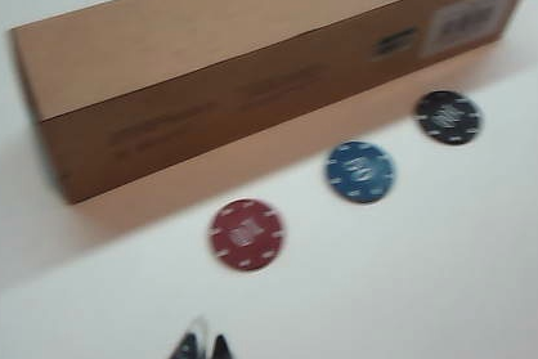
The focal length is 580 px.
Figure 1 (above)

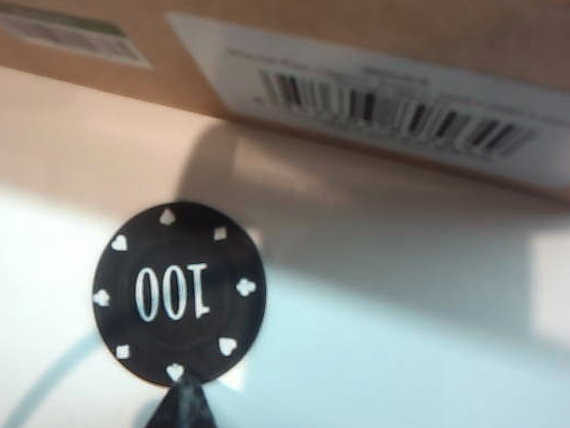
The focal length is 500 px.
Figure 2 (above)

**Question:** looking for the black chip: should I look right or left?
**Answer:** left

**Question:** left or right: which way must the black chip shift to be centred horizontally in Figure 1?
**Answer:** left

